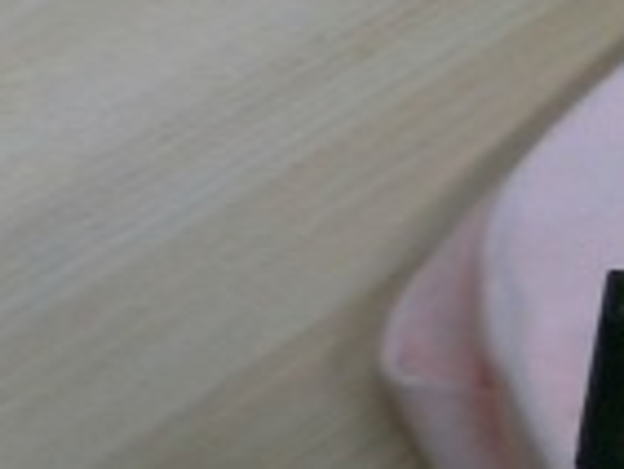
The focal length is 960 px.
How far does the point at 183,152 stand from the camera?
0.185 m

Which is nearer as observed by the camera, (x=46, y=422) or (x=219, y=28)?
(x=46, y=422)

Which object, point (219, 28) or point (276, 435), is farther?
point (219, 28)

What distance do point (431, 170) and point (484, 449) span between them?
0.176 ft

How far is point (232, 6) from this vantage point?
19.9 cm

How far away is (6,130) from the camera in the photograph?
0.180 m

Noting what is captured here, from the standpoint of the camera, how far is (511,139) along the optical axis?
19.9 centimetres

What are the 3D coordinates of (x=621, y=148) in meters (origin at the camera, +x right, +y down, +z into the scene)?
(0.058, -0.016, 0.198)

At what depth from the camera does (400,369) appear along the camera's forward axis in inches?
6.96

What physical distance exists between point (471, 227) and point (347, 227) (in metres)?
0.023

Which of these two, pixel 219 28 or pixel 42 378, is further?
pixel 219 28

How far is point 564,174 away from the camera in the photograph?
192 millimetres

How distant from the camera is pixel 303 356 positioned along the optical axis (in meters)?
0.175

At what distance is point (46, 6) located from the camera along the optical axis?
192 mm

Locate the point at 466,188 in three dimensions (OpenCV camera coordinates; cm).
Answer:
(2.8, -0.9, 19.3)

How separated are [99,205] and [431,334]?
0.215 feet

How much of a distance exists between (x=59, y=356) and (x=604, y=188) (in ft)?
0.350

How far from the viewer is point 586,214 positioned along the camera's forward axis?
7.52 inches

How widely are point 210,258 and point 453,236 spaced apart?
1.82 inches

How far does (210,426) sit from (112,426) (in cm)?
1.7

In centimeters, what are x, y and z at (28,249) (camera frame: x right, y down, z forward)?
(-5.3, 0.3, 17.3)
